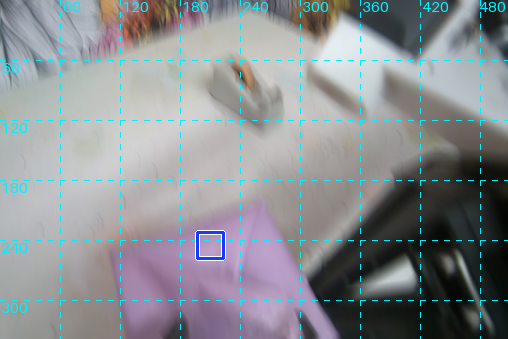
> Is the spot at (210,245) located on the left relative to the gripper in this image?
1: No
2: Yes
2
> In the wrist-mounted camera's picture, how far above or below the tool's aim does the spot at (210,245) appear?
up: 14 millimeters
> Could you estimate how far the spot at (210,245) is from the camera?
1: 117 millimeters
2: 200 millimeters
1
